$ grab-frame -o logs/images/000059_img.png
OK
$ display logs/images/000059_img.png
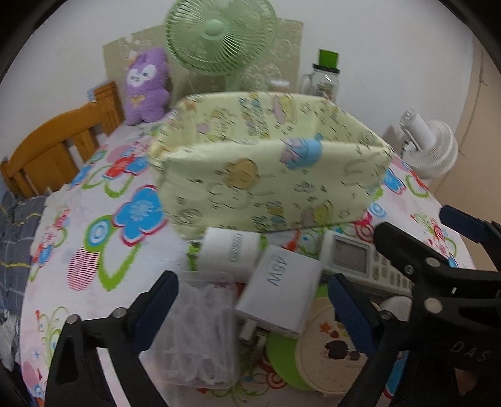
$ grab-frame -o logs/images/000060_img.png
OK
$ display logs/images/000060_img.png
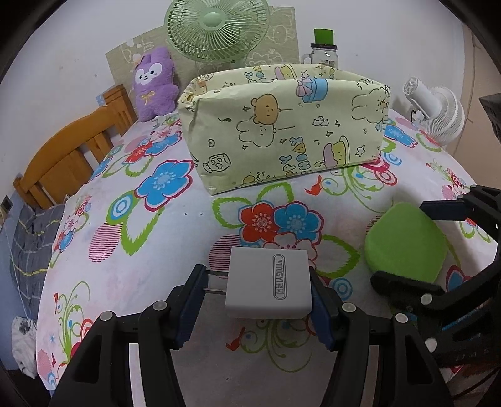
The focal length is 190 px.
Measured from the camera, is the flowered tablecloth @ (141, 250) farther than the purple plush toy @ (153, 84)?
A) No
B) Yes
A
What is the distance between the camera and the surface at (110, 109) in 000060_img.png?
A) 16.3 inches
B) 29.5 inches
A
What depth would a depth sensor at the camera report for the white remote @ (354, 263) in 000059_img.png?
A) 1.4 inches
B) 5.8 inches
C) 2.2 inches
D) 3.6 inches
B
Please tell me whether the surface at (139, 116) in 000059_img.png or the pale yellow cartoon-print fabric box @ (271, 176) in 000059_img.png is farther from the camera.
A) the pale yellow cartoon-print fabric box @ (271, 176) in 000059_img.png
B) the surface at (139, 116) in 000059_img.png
B
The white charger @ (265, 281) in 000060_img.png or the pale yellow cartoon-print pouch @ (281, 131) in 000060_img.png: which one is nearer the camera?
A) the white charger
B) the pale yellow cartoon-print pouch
A
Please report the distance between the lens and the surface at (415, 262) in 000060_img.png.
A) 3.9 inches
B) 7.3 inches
A
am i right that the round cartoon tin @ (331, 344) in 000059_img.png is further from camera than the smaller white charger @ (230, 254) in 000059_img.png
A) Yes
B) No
B
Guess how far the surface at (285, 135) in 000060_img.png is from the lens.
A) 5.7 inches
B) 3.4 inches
A
